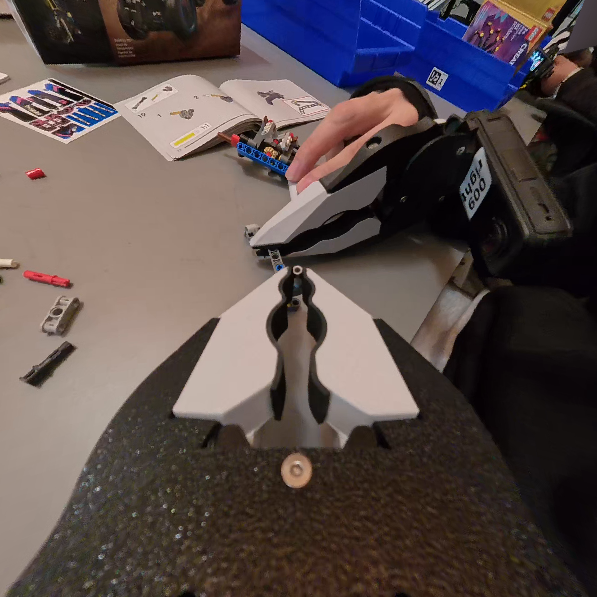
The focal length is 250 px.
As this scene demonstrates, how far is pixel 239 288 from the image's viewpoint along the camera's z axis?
0.186m

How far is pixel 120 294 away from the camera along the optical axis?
0.534 feet

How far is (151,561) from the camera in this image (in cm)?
3.9

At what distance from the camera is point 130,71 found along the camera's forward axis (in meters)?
0.303

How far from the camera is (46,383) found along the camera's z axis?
13.0 cm

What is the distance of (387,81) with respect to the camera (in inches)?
7.12

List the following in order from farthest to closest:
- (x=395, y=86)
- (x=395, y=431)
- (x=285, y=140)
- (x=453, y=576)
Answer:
(x=285, y=140)
(x=395, y=86)
(x=395, y=431)
(x=453, y=576)

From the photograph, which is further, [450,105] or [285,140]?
[450,105]

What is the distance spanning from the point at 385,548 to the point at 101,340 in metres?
0.168

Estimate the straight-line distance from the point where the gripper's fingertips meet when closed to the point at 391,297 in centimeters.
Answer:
10.3

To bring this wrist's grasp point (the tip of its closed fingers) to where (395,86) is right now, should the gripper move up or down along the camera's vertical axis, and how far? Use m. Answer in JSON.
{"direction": "up", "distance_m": 0.135}

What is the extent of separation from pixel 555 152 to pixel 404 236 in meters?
0.934

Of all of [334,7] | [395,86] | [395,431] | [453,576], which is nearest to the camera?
[453,576]

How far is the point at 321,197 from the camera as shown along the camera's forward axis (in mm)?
159

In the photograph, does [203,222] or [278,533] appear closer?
[278,533]

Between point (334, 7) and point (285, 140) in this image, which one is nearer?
point (285, 140)

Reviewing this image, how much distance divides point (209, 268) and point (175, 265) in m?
0.023

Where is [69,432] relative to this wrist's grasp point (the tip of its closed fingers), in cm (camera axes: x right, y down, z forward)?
(-11.2, 8.0, -3.0)

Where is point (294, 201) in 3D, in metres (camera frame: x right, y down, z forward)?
(-0.003, -0.065, 0.168)

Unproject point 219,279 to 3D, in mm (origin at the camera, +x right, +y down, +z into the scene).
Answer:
(-59, -14, 185)

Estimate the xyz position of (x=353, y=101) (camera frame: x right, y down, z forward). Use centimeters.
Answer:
(3.7, -13.3, 16.9)

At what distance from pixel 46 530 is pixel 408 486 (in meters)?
0.151

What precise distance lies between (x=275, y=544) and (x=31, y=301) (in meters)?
0.192

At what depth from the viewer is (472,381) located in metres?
0.206

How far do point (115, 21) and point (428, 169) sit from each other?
0.374 m

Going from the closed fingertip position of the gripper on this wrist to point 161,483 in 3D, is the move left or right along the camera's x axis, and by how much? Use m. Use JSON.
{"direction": "left", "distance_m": 0.026}

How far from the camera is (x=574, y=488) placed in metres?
0.130
